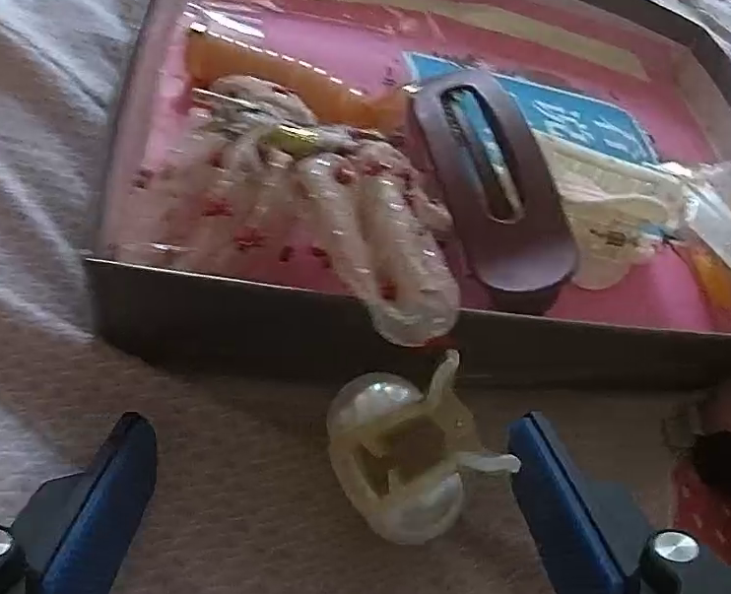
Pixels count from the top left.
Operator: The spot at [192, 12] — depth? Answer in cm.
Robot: Maybe 20.8 cm.
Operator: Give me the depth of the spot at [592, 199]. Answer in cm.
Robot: 17.5 cm or so.
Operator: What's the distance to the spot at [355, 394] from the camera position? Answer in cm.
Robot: Estimated at 11.7 cm.
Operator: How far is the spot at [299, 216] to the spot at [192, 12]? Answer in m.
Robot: That's roughly 0.138 m.
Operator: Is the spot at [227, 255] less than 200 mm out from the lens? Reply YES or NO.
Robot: YES
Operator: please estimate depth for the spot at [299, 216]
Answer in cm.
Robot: The depth is 12.1 cm.
